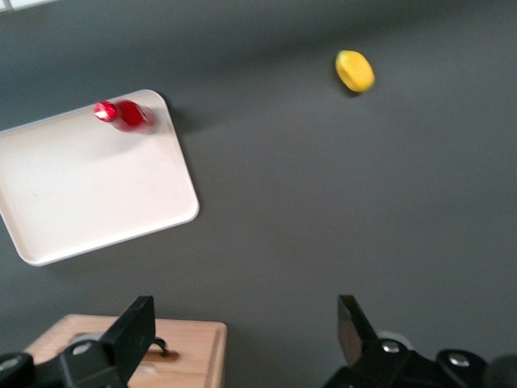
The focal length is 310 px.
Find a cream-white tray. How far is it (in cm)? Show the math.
Position in the image: (86, 186)
Opposite edges: (71, 111), (110, 244)
Size in pixels = sqrt((110 - 71)^2 + (244 - 111)^2) = 139 px
Physical size ≈ 27.0 cm
Distance = focal length * physical size / size in pixels = 310 * 27.0 / 139 = 60.2 cm
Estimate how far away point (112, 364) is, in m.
0.09
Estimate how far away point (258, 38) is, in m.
0.60
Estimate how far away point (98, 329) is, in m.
0.61
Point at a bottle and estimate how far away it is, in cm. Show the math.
Position in the image: (124, 115)
Opposite edges: (123, 131), (125, 100)
Size in pixels = sqrt((125 - 123)^2 + (131 - 100)^2) = 31 px
Physical size ≈ 4.7 cm
Distance = focal length * physical size / size in pixels = 310 * 4.7 / 31 = 47.0 cm
